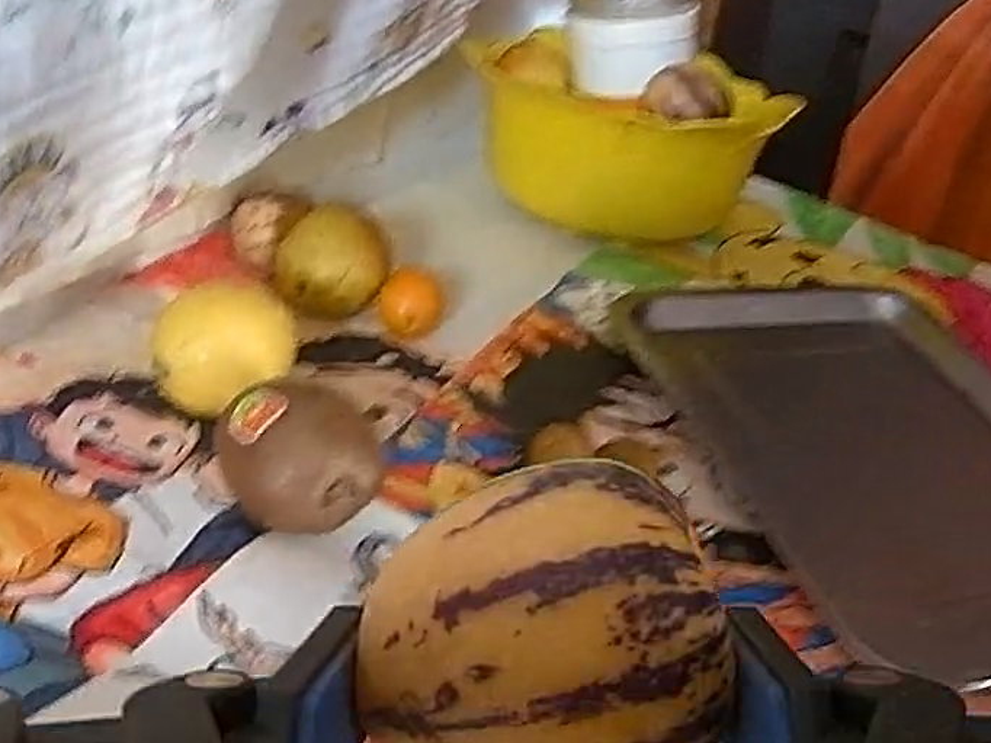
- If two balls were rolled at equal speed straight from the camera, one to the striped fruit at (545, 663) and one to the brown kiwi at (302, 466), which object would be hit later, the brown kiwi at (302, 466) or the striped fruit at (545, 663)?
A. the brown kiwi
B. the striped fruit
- A.
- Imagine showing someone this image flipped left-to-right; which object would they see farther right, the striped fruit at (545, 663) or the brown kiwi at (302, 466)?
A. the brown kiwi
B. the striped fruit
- A.
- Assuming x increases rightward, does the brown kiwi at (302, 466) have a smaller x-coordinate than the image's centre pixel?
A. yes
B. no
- A.
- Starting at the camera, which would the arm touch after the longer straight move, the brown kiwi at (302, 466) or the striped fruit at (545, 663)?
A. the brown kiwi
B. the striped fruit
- A.
